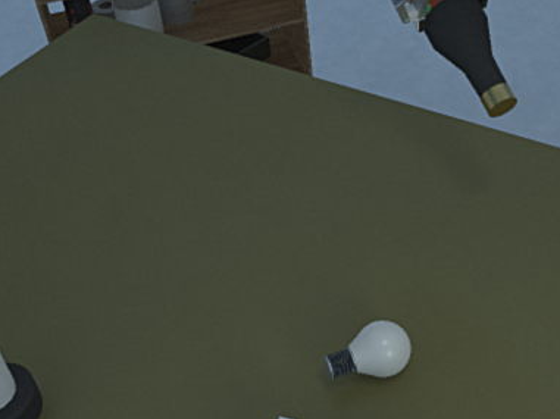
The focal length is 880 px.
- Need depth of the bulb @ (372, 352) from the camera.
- approximately 33 in
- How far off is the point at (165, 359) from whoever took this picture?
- approximately 36 in
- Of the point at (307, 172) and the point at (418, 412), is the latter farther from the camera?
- nope
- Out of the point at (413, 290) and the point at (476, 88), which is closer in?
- the point at (476, 88)
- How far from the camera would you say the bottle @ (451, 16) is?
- approximately 33 in
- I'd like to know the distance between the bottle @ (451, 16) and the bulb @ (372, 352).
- approximately 13 in
